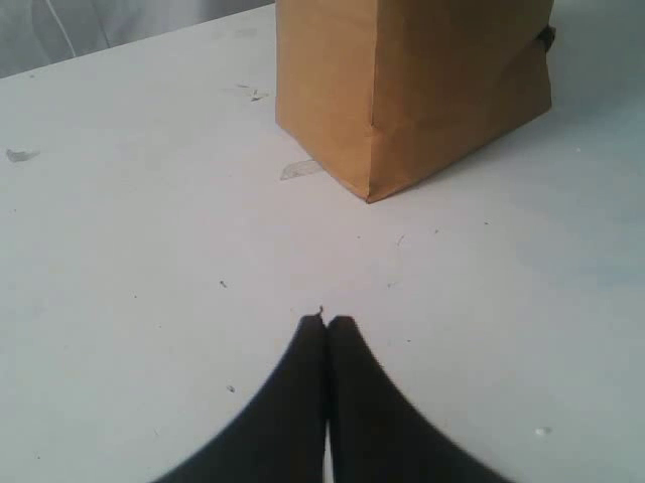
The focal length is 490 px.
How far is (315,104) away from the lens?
381mm

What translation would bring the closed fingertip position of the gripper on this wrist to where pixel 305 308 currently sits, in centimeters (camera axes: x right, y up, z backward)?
(-1.1, -2.3, -18.4)

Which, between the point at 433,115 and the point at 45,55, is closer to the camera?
the point at 433,115

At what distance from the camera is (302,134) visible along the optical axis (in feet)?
1.38

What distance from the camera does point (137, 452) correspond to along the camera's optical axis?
245 millimetres

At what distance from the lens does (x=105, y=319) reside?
12.30 inches

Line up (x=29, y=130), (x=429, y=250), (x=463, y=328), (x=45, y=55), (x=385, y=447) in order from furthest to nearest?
(x=45, y=55)
(x=29, y=130)
(x=429, y=250)
(x=463, y=328)
(x=385, y=447)

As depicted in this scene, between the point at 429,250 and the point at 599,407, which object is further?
the point at 429,250

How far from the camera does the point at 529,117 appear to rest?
1.412 ft

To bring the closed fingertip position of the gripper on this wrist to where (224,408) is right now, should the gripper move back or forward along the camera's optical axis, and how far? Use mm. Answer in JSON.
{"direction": "forward", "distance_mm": 138}

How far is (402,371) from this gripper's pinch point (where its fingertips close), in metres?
0.16

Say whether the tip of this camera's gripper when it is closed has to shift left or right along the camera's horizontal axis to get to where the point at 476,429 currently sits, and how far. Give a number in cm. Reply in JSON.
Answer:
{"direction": "right", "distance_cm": 7.2}

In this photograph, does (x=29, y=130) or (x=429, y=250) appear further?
(x=29, y=130)

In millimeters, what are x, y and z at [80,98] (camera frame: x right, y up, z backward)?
(-273, 137, -567)

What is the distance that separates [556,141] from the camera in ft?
1.36

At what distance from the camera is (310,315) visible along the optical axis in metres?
0.30

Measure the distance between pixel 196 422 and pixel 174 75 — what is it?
44.5 cm

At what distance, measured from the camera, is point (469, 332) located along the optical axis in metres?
0.28

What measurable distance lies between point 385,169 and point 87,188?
0.26 meters

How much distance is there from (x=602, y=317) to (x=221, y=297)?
224mm

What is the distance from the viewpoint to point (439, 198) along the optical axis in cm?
37.2

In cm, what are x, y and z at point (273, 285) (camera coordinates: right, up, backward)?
(-3.1, -4.3, -32.1)

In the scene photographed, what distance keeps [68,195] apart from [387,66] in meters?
0.29

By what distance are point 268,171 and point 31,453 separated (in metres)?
0.25

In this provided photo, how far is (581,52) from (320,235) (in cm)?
37.6

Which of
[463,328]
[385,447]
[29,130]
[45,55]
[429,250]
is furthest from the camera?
[45,55]

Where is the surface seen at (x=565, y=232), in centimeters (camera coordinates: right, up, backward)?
(16.3, -0.9, -33.3)
